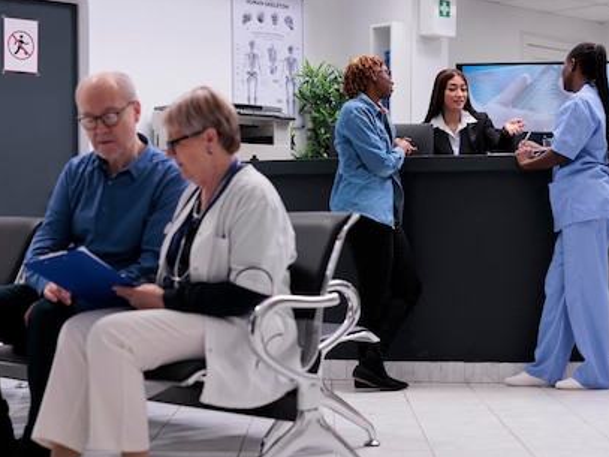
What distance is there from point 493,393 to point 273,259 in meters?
2.36

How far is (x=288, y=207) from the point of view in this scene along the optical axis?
5.57 meters

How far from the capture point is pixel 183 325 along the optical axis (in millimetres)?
2830

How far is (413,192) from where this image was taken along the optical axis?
5318 mm

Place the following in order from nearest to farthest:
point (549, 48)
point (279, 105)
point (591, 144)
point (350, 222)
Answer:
point (350, 222) → point (591, 144) → point (279, 105) → point (549, 48)

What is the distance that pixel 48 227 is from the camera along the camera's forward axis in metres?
3.35

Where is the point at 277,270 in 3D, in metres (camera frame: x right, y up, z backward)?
(-0.07, -0.11, -2.88)

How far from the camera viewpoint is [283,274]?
2950 millimetres

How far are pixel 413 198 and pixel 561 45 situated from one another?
265 inches

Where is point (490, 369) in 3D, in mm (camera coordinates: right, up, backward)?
(871, -660, -5265)

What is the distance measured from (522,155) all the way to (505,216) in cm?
31

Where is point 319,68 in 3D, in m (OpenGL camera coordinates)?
(0.12, 1.26, -8.84)

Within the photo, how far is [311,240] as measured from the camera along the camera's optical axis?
3205 millimetres

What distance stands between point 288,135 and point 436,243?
9.71 feet

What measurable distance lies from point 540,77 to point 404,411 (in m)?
5.88

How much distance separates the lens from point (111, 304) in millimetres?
3017

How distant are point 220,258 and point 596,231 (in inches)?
102

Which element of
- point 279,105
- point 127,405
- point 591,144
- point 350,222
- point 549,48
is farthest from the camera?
point 549,48

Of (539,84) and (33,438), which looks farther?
(539,84)

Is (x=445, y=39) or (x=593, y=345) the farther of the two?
(x=445, y=39)

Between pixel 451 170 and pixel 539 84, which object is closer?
pixel 451 170

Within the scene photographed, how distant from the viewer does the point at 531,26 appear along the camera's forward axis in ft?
36.3

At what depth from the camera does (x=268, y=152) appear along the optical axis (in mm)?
7327
